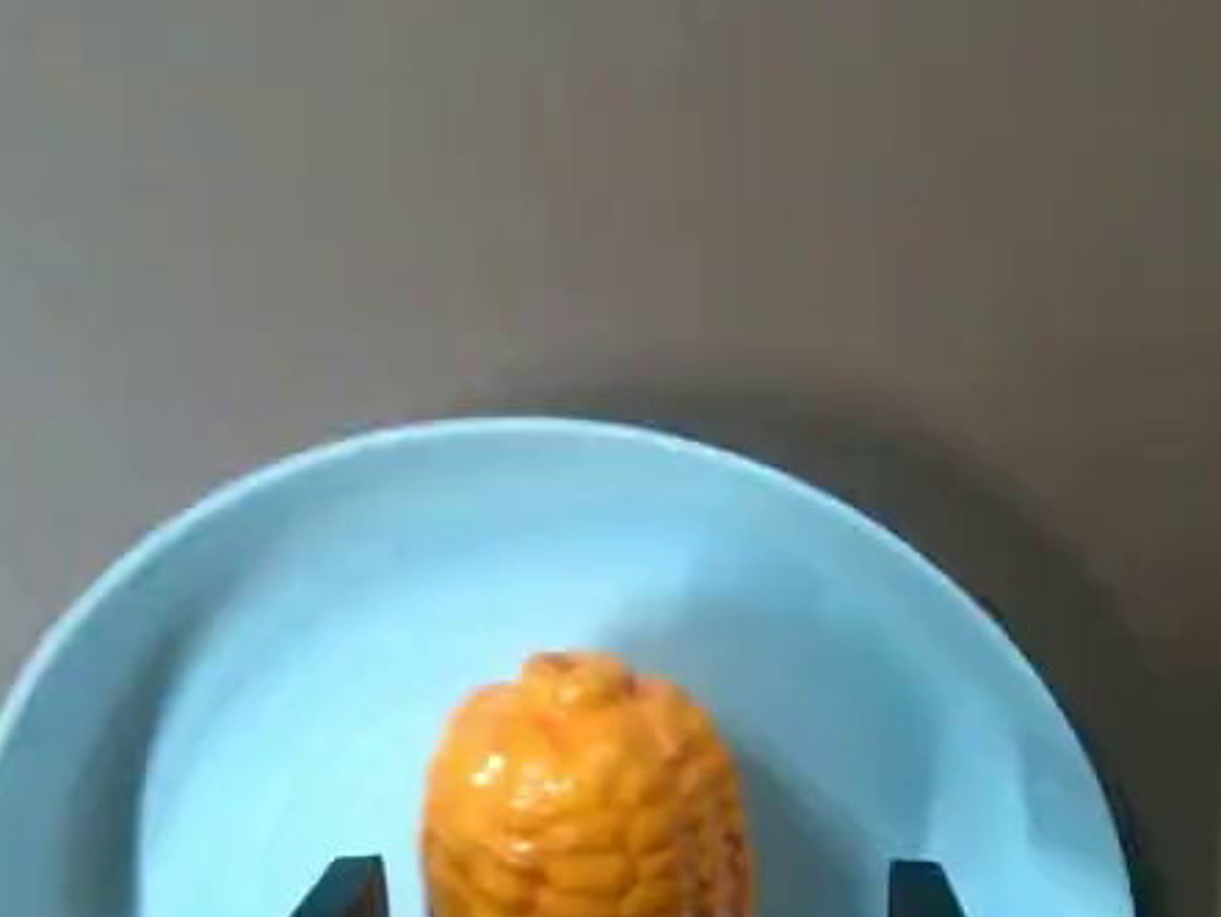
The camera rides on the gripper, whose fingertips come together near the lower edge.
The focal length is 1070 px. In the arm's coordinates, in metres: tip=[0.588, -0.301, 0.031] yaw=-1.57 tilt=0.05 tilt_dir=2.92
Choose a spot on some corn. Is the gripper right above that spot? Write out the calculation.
Corn: pixel (587, 899)
Where the gripper would land: (643, 887)
Error right in the image ≈ -0.006 m
Error up in the image ≈ 0.010 m
Image right, in the arm's axes = (cos(yaw), sin(yaw)) = (cos(-1.57), sin(-1.57)) = (0.001, -1.000)
Image up, in the arm's axes = (-sin(yaw), cos(yaw)) = (1.000, 0.001)
Move = error right · image right + error up · image up = -0.006 · (0.001, -1.000) + 0.010 · (1.000, 0.001) = (0.010, 0.006) m
Goal = tip + move = (0.588, -0.301) + (0.010, 0.006) = (0.598, -0.295) m
Length of the move = √(0.010² + 0.006²) = 0.012 m
Lined up (within 0.02 m)? 0.012 < 0.02, so yes
